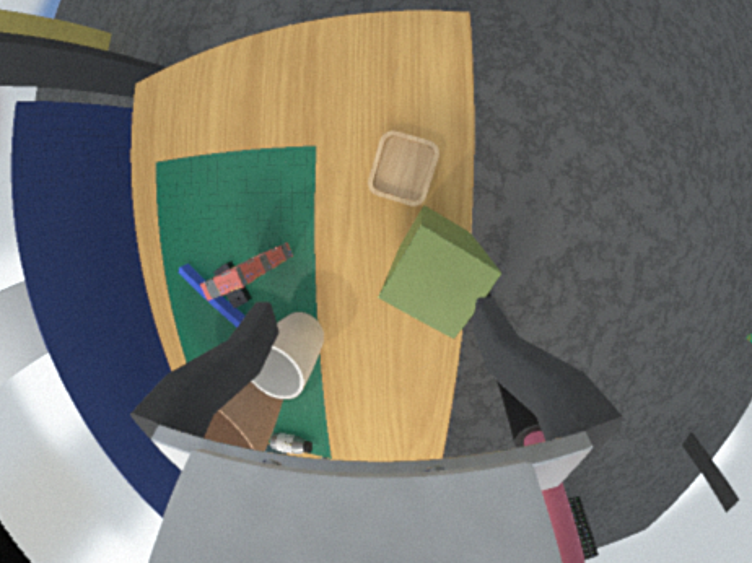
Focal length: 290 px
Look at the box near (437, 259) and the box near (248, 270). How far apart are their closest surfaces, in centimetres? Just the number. 17
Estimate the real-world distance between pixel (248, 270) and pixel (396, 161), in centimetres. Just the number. 25
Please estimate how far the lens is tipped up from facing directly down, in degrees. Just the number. 22
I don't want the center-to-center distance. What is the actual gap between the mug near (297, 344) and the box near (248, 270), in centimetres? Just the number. 8
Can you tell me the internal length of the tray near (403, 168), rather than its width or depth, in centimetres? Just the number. 8
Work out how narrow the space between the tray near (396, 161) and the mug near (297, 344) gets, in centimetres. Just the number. 23
